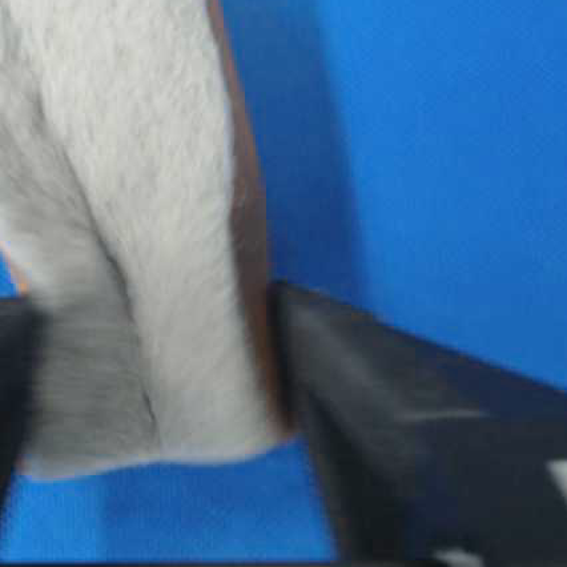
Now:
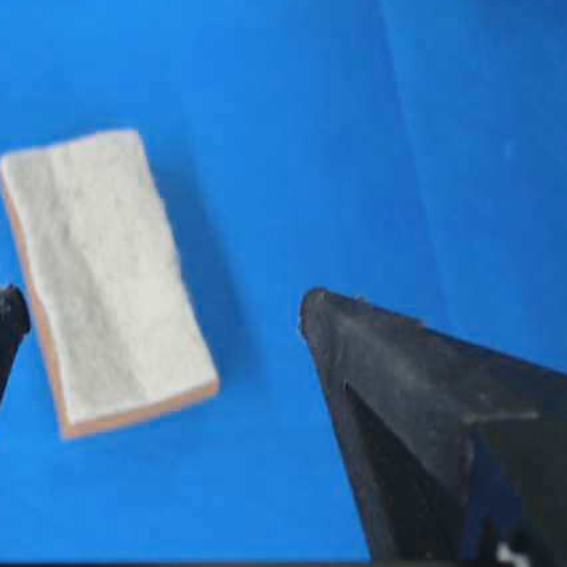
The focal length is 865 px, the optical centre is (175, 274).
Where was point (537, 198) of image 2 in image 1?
out of view
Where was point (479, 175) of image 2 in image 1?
out of view
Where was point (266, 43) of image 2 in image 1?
out of view
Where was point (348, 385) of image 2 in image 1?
on the gripper
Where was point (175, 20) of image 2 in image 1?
out of view
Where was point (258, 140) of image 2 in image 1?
out of view
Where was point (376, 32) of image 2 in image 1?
out of view
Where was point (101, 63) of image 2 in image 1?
out of view
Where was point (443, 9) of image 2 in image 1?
out of view
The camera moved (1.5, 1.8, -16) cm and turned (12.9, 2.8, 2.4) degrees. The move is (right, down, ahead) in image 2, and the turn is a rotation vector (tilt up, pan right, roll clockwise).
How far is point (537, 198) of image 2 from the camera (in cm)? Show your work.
Same point in image 1: out of view, so can't triangulate
Estimated depth ≈ 38.3 cm
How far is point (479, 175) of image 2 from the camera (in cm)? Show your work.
Same point in image 1: out of view, so can't triangulate
Estimated depth ≈ 38.3 cm
